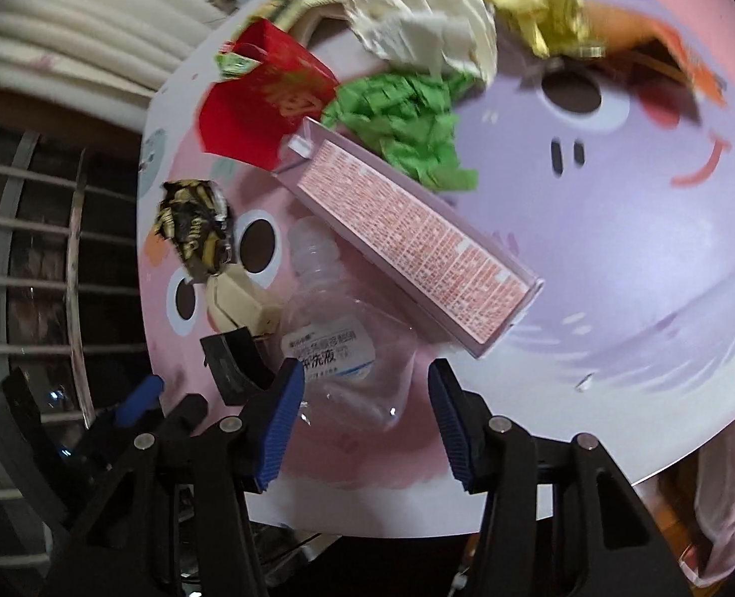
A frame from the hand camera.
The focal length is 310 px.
[request] Taking 57 millimetres as the threshold, is the pink carton at pixel column 410, row 247 beyond it from the camera? (yes/no)
[reply] yes
[request] Let me know the depth of the surface at column 558, row 413. Roughly is fine.
[reply] 127 millimetres
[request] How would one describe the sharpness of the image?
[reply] Somewhat soft and grainy
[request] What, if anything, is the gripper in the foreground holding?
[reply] The gripper does not appear to be holding anything, as its jaws are open.
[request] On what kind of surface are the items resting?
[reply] A table with a colourful cartoon-face design
[request] Quick one: depth of the surface at column 359, row 322? Roughly is fine.
[reply] 161 millimetres
